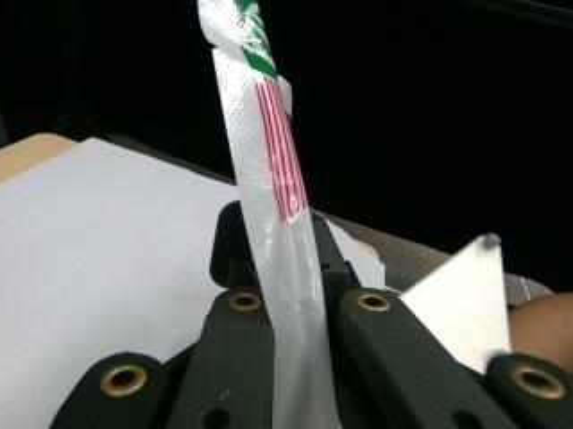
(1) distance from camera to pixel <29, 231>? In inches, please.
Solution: 16.5 inches
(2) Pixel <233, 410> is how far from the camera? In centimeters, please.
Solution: 4.9 centimeters
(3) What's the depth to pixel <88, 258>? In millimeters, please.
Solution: 409 millimeters
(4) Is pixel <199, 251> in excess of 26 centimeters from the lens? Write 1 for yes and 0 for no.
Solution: 1
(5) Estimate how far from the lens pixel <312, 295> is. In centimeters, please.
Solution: 7.7 centimeters
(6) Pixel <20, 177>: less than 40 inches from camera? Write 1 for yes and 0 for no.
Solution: 1
